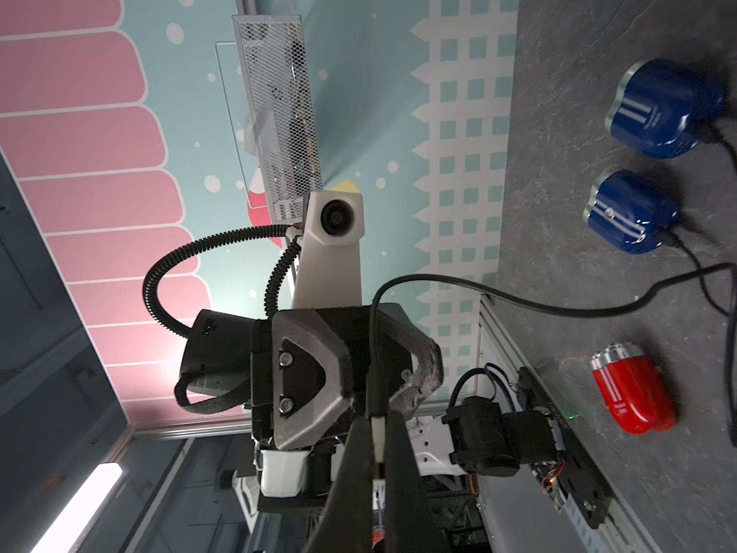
> i need the depth for the grey stone-look worktop at (562, 120)
Around 36.9 centimeters
> Estimate how far from the lens the glossy red electric shaver at (633, 392) is.
Around 26.5 centimeters
> what depth is pixel (270, 488) at
Around 38.4 centimeters
> does pixel (129, 268) sit closer to the lens than pixel (560, 449) does
(Y/N)
N
> Estimate depth: pixel (456, 215).
Around 64.6 centimeters
> How far is pixel (686, 513) from where the picture was taken?
Around 25.7 centimeters
> Is pixel (170, 350) further back in the scene than pixel (545, 166)? (Y/N)
Y
> How far from the glossy red electric shaver at (633, 392) is the grey stone-look worktop at (562, 120)?
Around 29.1 centimeters
